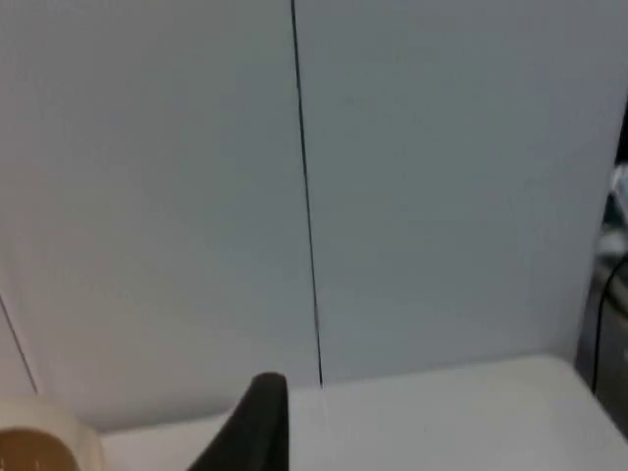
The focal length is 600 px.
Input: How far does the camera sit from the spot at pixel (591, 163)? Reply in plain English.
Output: It's about 0.787 m away.
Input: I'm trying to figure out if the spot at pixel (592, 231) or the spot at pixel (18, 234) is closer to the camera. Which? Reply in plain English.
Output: The spot at pixel (18, 234) is in front.
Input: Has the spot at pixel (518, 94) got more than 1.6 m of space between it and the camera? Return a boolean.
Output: False
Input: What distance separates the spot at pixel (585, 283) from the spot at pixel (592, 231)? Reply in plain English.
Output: The distance is about 0.090 m.
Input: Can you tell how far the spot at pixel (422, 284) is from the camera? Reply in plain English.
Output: Maybe 0.851 m.
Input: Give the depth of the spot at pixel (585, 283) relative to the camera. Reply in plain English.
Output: The depth is 0.893 m.
